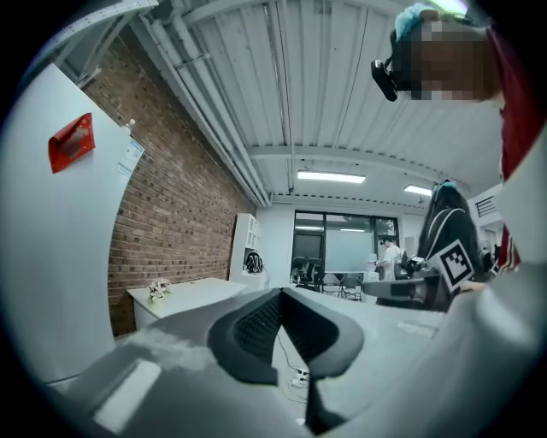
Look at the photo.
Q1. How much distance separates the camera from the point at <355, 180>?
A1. 197.2 centimetres.

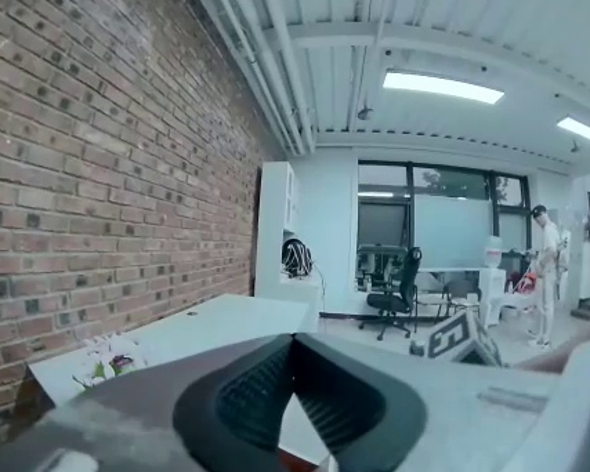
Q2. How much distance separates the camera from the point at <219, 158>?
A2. 127.5 centimetres.

